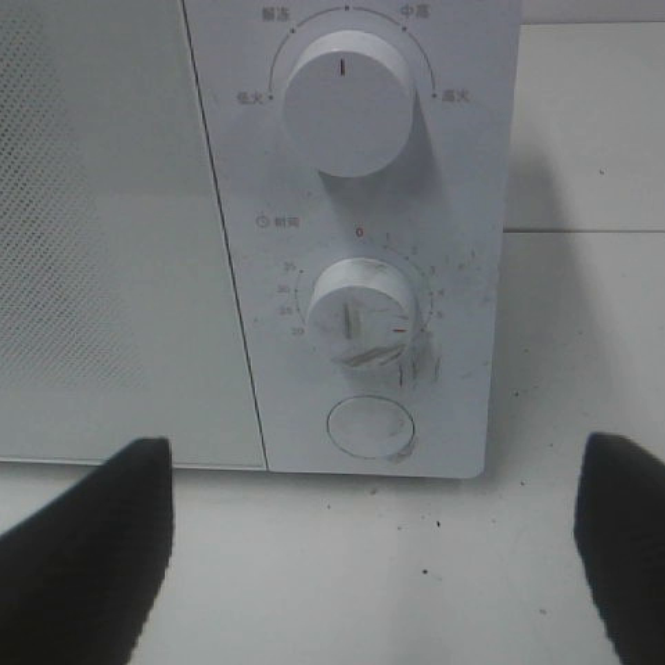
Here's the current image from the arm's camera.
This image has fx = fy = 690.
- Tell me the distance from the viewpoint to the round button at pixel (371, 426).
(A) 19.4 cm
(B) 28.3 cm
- (B)
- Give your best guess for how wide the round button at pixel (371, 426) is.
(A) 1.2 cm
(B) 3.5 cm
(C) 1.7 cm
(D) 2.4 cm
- (B)
